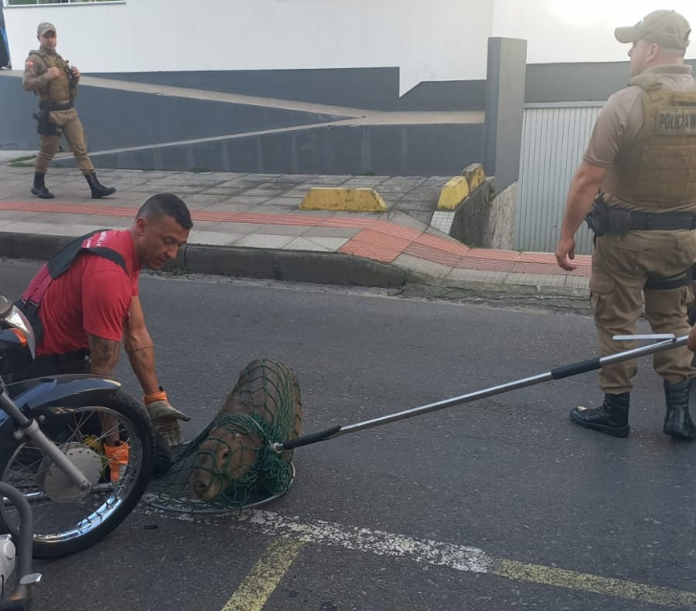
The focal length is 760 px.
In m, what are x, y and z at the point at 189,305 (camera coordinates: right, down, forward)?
(-1.32, 0.00, 6.38)

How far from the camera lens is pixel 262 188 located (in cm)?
1031

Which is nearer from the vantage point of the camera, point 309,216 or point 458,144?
point 309,216

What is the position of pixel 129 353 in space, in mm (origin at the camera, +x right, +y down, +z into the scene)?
(-1060, 232, 3697)

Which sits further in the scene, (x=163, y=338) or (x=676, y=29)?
(x=163, y=338)

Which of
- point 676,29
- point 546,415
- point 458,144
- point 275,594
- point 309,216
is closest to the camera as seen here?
point 275,594

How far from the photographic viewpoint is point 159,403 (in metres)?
3.64

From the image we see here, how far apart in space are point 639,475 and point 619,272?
3.32 ft

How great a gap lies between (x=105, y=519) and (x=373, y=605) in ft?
3.88

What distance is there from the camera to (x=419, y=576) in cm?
293

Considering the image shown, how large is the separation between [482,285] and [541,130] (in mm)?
6984

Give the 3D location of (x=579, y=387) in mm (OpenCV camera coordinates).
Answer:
(1409, 500, 4633)

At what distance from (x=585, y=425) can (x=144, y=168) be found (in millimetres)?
9686

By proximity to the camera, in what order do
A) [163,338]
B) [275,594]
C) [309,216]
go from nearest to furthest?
1. [275,594]
2. [163,338]
3. [309,216]

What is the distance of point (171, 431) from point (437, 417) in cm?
148

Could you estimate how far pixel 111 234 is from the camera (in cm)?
329

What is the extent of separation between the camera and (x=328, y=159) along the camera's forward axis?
1126 centimetres

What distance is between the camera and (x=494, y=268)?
725 cm

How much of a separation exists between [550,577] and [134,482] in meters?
1.72

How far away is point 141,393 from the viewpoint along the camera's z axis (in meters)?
4.66

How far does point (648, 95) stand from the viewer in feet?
11.7

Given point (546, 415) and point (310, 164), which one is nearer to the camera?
point (546, 415)

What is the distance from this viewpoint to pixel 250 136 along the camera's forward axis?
37.7 feet
